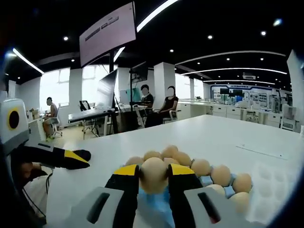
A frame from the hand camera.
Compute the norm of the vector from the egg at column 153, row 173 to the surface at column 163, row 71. It's about 455.9 cm.
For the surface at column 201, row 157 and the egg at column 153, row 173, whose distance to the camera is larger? The surface at column 201, row 157, it's more distant.
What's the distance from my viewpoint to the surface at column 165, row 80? Depth: 426.5 cm.
